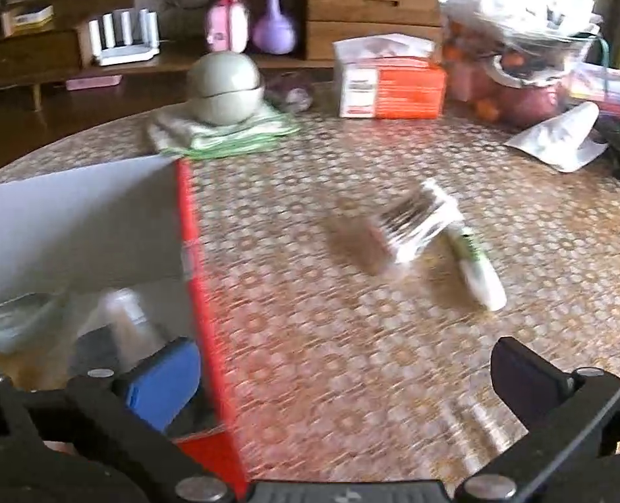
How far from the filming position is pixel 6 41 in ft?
4.923

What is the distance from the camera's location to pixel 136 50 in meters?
1.690

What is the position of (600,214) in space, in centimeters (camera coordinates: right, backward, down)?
(30.6, -45.7, -3.6)

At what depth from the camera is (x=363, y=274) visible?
391 millimetres

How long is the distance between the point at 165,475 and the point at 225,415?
0.381 ft

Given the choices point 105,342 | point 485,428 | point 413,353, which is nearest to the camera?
point 105,342

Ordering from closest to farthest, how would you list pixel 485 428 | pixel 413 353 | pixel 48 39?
pixel 485 428 → pixel 413 353 → pixel 48 39

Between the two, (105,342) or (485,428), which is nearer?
(105,342)

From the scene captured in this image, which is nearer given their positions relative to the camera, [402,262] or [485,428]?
[485,428]

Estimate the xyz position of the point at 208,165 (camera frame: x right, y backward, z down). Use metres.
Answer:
(-0.109, -0.514, -0.091)

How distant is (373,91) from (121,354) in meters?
0.451

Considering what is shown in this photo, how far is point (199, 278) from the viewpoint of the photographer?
0.242 metres

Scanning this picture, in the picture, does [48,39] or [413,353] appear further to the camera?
[48,39]

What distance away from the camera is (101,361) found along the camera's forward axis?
0.787 ft

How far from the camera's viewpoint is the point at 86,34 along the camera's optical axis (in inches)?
62.04

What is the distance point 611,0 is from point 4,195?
6.163 ft

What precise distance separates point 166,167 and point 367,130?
12.56 inches

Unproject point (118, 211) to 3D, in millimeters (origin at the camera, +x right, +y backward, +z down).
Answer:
(-135, -331, -27)

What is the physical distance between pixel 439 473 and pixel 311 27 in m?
1.570

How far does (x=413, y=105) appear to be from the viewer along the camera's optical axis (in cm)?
58.6

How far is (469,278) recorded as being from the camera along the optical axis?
37.1 centimetres

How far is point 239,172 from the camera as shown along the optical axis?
50.3 centimetres

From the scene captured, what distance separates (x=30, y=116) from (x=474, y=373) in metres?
1.970
